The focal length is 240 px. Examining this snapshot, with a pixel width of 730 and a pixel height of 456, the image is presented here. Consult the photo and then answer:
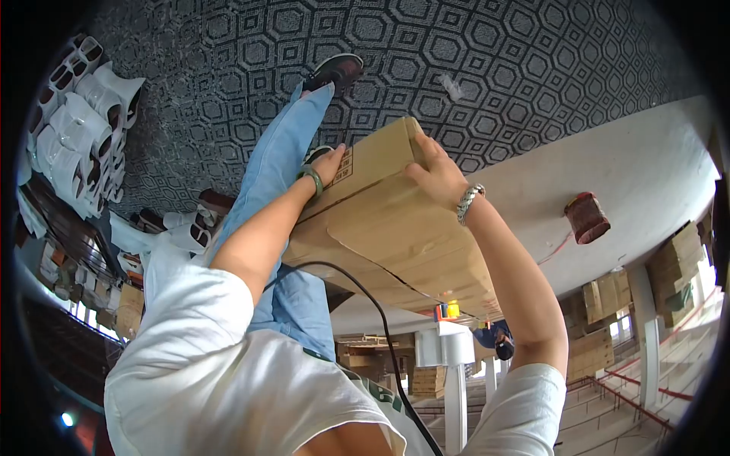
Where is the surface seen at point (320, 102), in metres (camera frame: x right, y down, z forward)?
(-0.144, -0.356, 0.563)

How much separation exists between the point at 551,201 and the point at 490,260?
1546mm

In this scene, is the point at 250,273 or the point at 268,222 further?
the point at 268,222

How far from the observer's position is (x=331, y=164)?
1.454 ft

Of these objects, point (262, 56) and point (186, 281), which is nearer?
point (186, 281)

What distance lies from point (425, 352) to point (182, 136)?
18.626 ft

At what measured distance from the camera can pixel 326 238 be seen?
42.4 cm

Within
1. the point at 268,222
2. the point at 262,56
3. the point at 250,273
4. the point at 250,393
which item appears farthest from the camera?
the point at 262,56

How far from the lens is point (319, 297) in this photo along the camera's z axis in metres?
0.582

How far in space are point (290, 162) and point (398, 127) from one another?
24.9 centimetres

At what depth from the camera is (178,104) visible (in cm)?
54.0

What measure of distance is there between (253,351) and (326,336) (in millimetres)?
386

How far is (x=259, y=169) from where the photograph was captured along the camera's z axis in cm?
42.0

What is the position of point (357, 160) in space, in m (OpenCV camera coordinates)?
(-0.031, -0.137, 0.434)

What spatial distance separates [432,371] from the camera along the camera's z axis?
211.46 inches

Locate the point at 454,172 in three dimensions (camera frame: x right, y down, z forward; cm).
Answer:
(10.8, -8.0, 29.4)

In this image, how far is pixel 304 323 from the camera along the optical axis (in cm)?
51.0

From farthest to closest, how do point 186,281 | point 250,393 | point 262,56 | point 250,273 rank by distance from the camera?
1. point 262,56
2. point 250,273
3. point 186,281
4. point 250,393

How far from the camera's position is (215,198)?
977mm

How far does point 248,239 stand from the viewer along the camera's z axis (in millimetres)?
286

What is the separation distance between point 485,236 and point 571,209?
54.42 inches

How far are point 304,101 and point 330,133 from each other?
0.878 feet

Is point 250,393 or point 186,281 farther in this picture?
point 186,281
